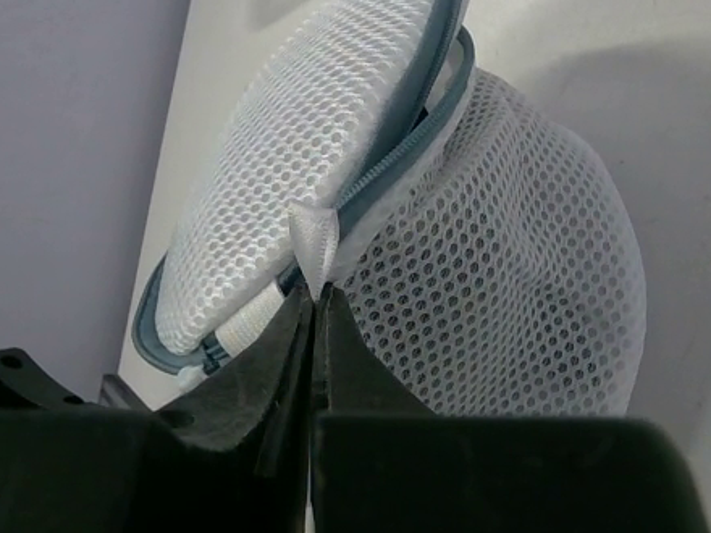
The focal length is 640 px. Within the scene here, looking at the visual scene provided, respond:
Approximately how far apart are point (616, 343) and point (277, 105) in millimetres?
115

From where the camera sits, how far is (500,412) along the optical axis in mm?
171

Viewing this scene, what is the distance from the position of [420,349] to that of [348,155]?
5.0cm

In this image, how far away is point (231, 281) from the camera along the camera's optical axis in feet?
0.505

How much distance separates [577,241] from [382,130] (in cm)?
7.0

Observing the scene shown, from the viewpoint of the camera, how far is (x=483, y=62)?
30.7 centimetres

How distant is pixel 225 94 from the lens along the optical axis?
1.926 ft

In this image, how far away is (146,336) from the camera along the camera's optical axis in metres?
0.188

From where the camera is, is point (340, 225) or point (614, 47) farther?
point (614, 47)

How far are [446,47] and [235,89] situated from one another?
1.480 feet

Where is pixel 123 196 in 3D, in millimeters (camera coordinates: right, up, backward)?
(-278, 84, -750)

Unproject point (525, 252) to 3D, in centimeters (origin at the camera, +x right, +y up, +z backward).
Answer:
(4.5, 0.4, -16.8)

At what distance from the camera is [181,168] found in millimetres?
660

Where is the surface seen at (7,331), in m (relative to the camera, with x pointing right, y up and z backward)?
(-0.387, -0.073, -0.699)

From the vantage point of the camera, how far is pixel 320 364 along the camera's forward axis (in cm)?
10.0

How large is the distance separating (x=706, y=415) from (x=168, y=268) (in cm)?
17.2

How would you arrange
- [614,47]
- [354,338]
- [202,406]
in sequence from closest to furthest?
1. [202,406]
2. [354,338]
3. [614,47]

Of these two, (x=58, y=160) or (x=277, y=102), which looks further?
(x=58, y=160)

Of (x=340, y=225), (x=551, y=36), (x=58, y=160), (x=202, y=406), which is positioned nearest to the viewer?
(x=202, y=406)

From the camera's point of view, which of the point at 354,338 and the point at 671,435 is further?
the point at 671,435

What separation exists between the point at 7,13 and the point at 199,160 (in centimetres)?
28.4

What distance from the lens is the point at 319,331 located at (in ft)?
0.386

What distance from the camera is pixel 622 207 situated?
0.621ft
